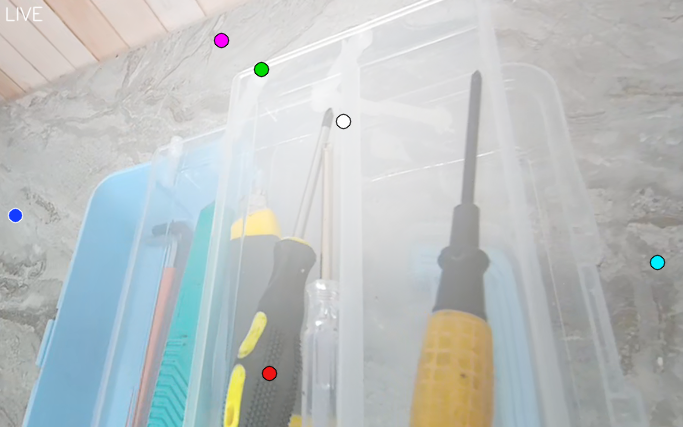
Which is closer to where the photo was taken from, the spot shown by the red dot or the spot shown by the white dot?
The spot shown by the red dot.
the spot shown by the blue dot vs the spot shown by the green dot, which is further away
The spot shown by the blue dot.
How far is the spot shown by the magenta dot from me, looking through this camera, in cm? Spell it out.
Fifty-four centimetres.
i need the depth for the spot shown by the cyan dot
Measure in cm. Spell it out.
Twenty-nine centimetres.
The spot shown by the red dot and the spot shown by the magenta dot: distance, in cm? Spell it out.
Forty-three centimetres.
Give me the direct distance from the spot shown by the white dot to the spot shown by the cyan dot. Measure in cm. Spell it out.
Sixteen centimetres.
